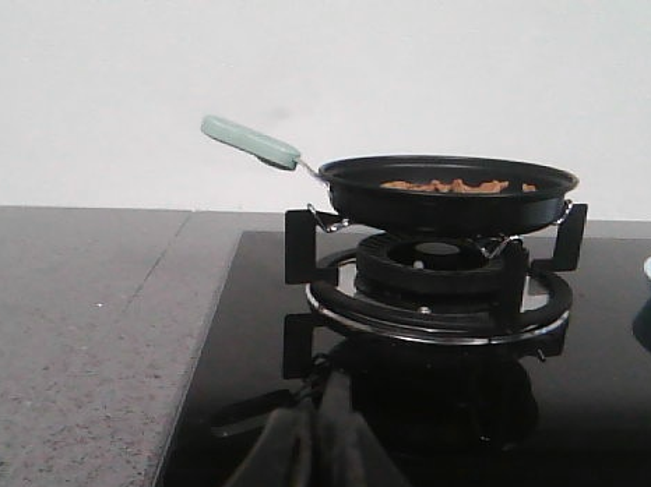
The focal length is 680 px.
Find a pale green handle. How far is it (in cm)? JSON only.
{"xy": [271, 150], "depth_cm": 43.0}
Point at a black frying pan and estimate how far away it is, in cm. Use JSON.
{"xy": [513, 210], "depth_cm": 38.4}
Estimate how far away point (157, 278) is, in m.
0.517
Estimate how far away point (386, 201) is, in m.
0.388
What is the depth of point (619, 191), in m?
0.736
